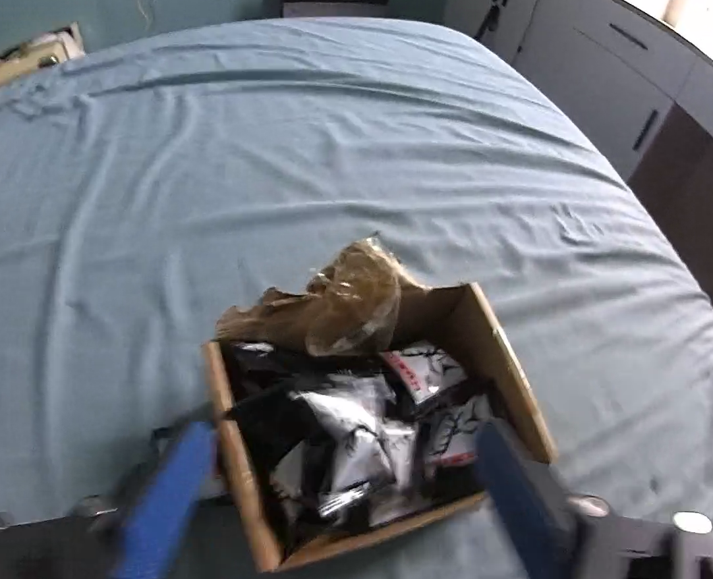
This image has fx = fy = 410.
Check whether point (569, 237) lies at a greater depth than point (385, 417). yep
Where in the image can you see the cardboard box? (513, 364)
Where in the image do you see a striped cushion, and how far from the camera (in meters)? no striped cushion visible
